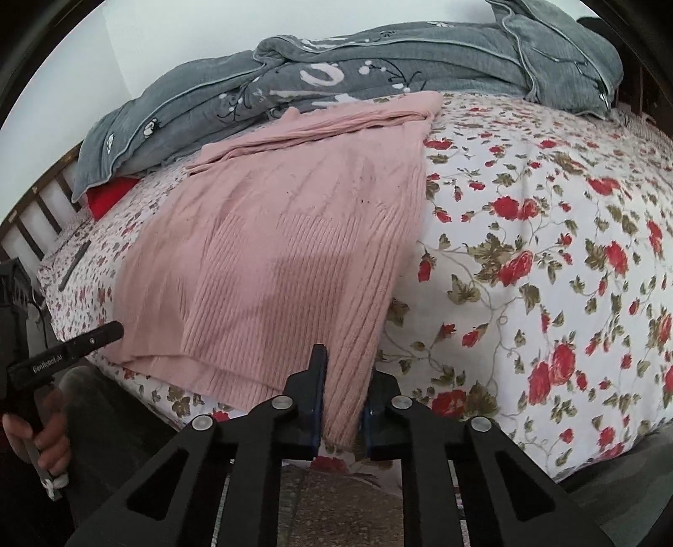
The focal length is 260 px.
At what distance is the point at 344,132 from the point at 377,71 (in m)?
0.309

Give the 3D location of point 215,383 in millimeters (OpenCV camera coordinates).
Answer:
(-77, 59, 137)

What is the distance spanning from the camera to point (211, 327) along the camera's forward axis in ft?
0.448

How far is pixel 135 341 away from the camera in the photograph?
16.5 cm

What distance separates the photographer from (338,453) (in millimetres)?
103

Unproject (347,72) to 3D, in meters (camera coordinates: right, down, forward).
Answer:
(0.012, -0.456, 0.412)

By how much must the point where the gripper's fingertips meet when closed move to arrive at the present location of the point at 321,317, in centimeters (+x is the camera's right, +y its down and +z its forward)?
(-1.1, -2.2, -0.3)

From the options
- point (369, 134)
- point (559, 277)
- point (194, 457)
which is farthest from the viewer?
point (369, 134)

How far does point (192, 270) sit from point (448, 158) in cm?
20.3

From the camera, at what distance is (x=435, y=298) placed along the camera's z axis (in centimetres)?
11.8

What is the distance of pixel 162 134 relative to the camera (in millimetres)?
513

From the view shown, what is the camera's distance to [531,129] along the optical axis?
0.187 m

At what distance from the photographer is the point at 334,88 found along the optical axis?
1.444 feet

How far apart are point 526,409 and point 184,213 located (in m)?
0.286

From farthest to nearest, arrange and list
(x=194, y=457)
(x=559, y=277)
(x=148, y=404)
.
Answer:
(x=148, y=404) > (x=559, y=277) > (x=194, y=457)

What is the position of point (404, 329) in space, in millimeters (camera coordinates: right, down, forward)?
(30, 21, 121)

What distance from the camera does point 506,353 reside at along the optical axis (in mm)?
97

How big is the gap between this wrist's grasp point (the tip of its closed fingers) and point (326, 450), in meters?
0.048

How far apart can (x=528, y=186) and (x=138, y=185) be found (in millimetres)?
1022

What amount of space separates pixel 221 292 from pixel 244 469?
0.115 m

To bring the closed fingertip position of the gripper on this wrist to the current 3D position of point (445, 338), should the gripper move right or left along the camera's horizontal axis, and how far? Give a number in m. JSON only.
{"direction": "right", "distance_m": 0.047}

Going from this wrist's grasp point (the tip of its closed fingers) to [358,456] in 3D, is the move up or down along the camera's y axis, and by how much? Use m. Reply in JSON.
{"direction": "down", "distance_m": 0.041}

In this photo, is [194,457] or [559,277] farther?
[559,277]

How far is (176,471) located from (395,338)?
0.106 meters

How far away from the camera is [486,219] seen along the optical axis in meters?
0.124

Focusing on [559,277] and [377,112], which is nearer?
[559,277]
